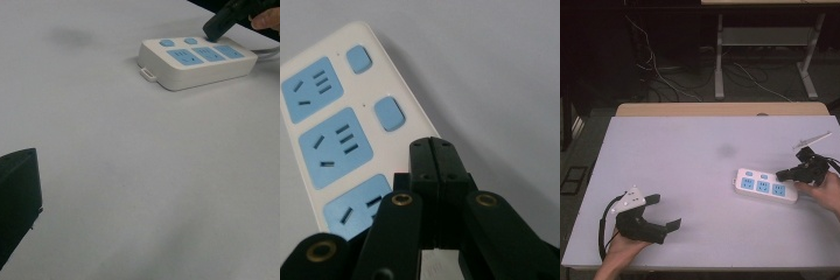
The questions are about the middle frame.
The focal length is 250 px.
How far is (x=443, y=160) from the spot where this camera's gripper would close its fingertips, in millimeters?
29

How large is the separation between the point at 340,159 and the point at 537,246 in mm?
95

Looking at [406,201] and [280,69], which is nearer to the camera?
[406,201]

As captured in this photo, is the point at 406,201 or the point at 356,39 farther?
the point at 356,39

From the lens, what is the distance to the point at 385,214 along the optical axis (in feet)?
0.213

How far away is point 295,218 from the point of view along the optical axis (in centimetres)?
14.8

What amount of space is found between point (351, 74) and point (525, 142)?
4.01 inches

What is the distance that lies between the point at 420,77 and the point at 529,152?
7.9 cm

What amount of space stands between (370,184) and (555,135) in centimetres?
9.8

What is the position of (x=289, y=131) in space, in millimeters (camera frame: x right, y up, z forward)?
(-72, 5, 136)

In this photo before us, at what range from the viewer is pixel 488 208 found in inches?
2.69

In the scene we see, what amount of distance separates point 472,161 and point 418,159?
6.2cm

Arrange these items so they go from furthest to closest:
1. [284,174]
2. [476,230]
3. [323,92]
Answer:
[284,174], [323,92], [476,230]

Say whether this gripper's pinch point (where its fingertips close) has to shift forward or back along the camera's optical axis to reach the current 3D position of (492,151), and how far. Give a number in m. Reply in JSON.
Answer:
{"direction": "forward", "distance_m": 0.027}

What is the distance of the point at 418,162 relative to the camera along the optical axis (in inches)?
3.28

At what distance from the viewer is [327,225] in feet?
0.371

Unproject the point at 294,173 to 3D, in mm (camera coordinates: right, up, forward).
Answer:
(-82, -22, 160)

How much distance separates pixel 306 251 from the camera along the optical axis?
0.180 ft

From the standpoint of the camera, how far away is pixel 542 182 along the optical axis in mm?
129

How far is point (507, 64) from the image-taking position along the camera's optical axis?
0.155 meters

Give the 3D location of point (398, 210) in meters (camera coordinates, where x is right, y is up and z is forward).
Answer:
(-0.006, -0.019, 0.066)

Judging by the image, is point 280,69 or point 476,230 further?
point 280,69

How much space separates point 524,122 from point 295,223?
14.4 cm

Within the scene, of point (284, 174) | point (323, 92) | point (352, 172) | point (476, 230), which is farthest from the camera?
point (284, 174)

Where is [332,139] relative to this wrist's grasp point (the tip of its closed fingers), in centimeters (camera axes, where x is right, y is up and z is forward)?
(-4.7, 0.7, 1.5)

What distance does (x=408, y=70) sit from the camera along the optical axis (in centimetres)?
16.9

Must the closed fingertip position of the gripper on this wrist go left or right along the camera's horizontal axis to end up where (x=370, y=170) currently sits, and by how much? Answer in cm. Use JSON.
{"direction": "left", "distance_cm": 2.5}
